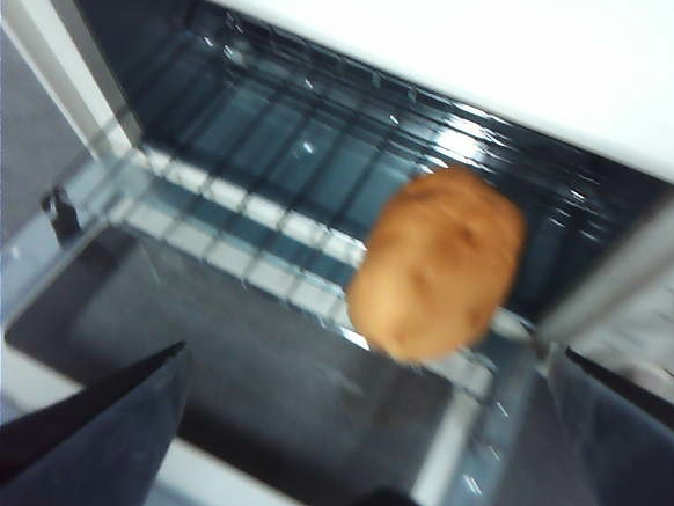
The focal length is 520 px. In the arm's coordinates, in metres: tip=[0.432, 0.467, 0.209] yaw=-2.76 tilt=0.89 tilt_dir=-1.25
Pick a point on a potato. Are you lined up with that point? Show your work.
Potato: pixel (439, 263)
Where the gripper would land, going straight down: (349, 463)
Offset right in the image ≈ 0.025 m
Offset up in the image ≈ 0.050 m
Image right, in the arm's axes = (cos(yaw), sin(yaw)) = (cos(-2.76), sin(-2.76)) = (-0.928, -0.372)
Image up, in the arm's axes = (-sin(yaw), cos(yaw)) = (0.372, -0.928)
Move = offset right × image right + offset up × image up = 0.025 × (-0.928, -0.372) + 0.050 × (0.372, -0.928) = (-0.005, -0.056) m
Goal = tip + move = (0.432, 0.467) + (-0.005, -0.056) = (0.427, 0.411) m
Length of the move = √((-0.005)² + (-0.056)²) = 0.056 m
Lined up (within 0.02 m)? 0.056 ≥ 0.02, so no
